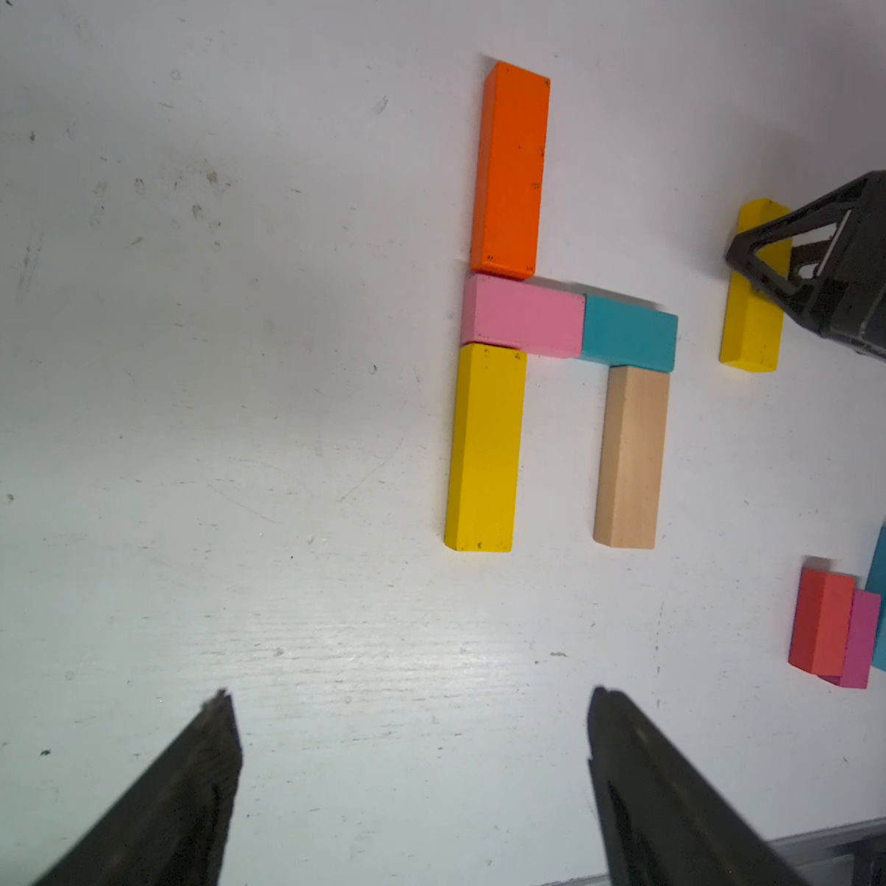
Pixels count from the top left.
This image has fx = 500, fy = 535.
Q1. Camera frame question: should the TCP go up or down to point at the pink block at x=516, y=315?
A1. Up

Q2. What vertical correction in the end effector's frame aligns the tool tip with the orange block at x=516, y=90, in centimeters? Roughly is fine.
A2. 12 centimeters up

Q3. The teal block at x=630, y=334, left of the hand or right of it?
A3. Right

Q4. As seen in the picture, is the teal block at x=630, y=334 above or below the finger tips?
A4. Above

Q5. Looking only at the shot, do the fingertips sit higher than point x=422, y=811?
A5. Yes

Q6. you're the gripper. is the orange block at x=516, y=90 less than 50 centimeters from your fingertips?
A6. Yes

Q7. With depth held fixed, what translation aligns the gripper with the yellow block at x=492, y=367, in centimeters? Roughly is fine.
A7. 3 centimeters right, 1 centimeter up

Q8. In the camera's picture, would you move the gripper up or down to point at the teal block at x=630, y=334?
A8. Up

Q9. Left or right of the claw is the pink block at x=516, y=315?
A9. Right

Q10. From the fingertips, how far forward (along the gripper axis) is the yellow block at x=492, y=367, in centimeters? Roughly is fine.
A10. 15 centimeters

